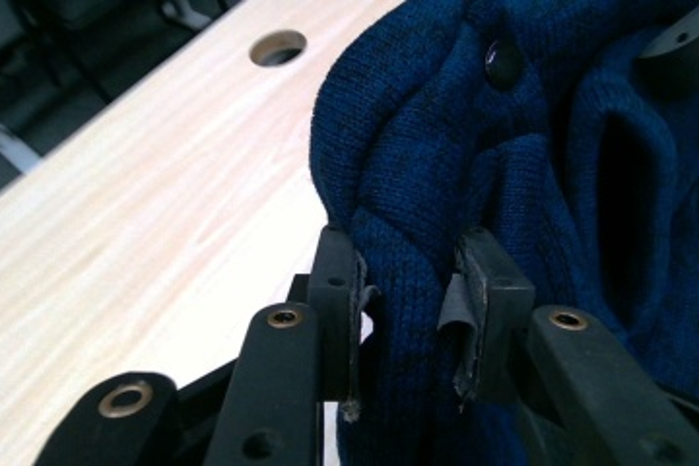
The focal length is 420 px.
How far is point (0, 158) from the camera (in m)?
1.325
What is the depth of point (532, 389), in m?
0.068
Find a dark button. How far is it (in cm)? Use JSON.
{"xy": [503, 63], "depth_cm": 10.0}
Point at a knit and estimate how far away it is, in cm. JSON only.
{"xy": [412, 243], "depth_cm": 8.8}
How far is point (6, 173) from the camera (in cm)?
128.4
